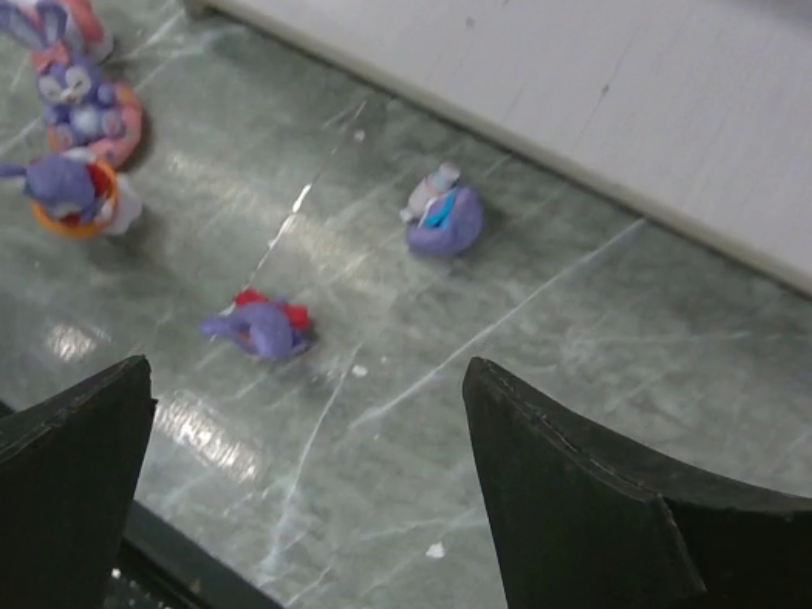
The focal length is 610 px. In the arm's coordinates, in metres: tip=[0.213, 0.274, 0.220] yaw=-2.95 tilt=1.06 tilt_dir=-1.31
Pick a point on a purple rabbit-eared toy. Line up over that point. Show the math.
Purple rabbit-eared toy: pixel (78, 96)
Spot straight below the gripper: (367, 393)
Error right in the image ≈ -0.166 m
Error up in the image ≈ 0.172 m
Image right, in the arm's axes = (cos(yaw), sin(yaw)) = (cos(-2.95), sin(-2.95)) = (-0.982, -0.190)
Image up, in the arm's axes = (-sin(yaw), cos(yaw)) = (0.190, -0.982)
Move = error right * image right + error up * image up = -0.166 * (-0.982, -0.190) + 0.172 * (0.190, -0.982) = (0.196, -0.137) m
Target = tip + move = (0.213, 0.274) + (0.196, -0.137) = (0.409, 0.137) m
Length of the move = sqrt(0.196^2 + (-0.137)^2) = 0.239 m
Already lined up (within 0.02 m)? 0.239 >= 0.02, so no
